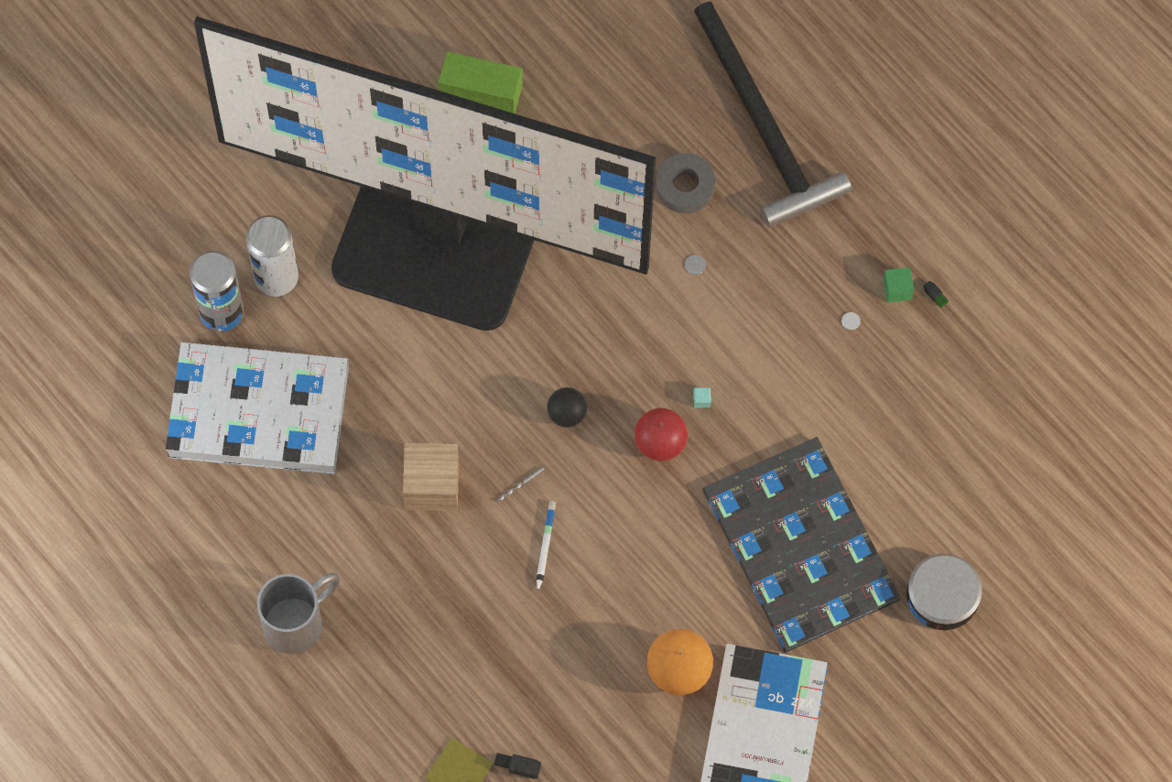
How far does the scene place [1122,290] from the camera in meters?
4.461

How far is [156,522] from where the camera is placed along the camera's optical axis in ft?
14.276

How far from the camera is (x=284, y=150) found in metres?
4.331

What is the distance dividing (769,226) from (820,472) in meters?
0.315

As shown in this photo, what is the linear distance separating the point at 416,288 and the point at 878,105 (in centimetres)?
61.1

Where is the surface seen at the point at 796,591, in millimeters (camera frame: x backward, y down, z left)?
(-4317, 233, -243)

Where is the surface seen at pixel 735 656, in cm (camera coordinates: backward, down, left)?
(-428.2, 30.5, -17.2)

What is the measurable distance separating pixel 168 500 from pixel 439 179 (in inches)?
19.73

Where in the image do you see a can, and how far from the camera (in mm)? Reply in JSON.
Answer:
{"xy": [216, 290], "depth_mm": 4309}

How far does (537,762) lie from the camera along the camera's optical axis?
4.241 meters

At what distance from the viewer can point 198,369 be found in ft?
14.389

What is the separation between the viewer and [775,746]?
424.6 cm

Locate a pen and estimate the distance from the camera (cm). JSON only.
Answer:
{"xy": [546, 543], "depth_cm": 433.8}

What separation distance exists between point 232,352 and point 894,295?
0.788 m

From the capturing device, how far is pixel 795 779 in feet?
13.887

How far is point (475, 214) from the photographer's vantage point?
4.322 meters
